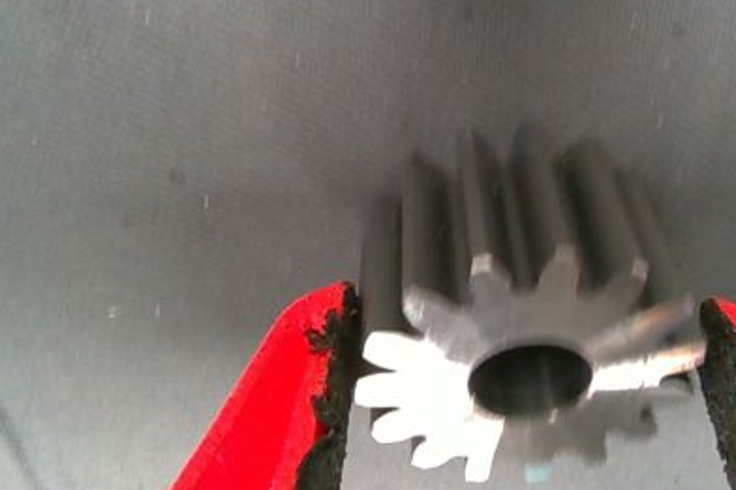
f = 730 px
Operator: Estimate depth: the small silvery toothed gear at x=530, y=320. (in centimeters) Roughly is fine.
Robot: 8 centimeters.
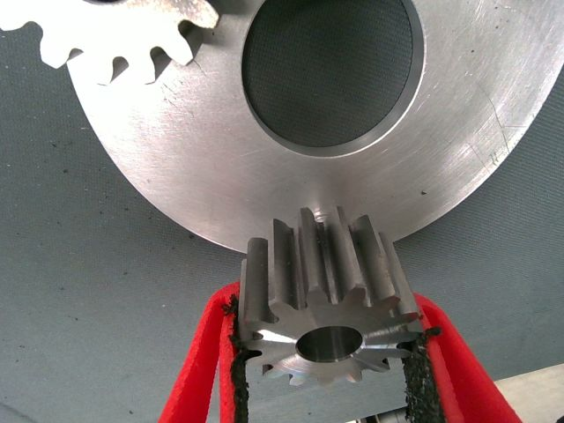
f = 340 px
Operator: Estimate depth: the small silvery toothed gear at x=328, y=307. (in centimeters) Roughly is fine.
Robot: 7 centimeters.
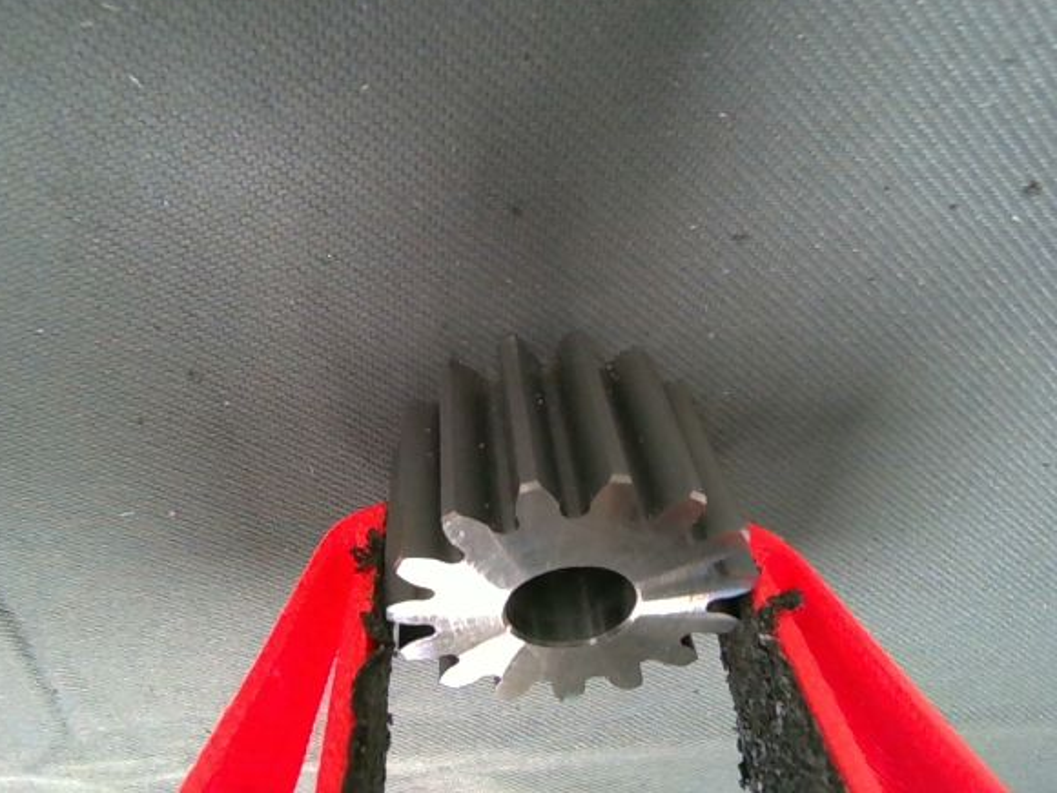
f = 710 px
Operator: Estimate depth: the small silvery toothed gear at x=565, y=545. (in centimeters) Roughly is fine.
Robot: 7 centimeters.
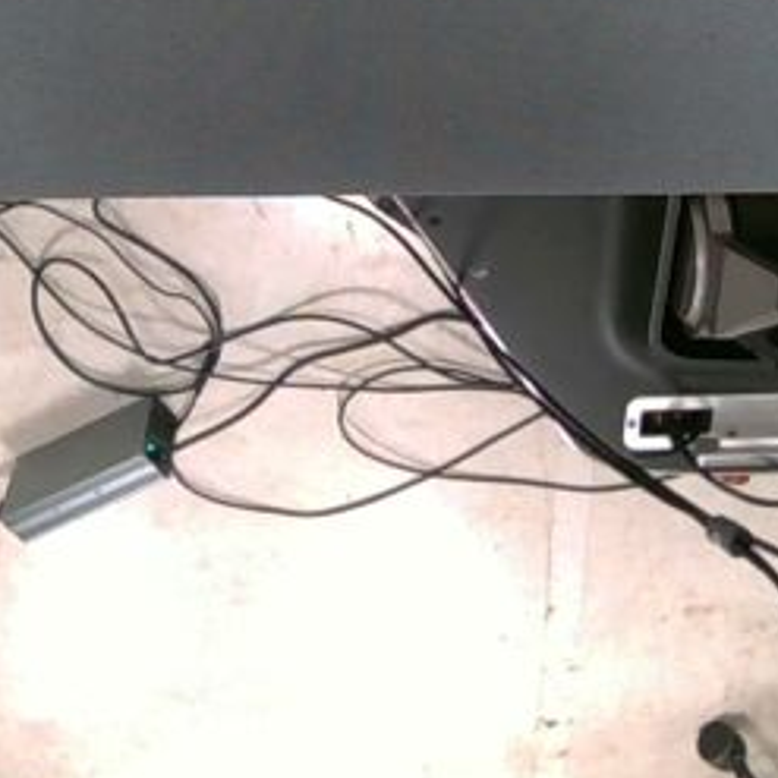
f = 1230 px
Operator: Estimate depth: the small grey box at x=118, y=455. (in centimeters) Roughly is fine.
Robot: 140 centimeters.
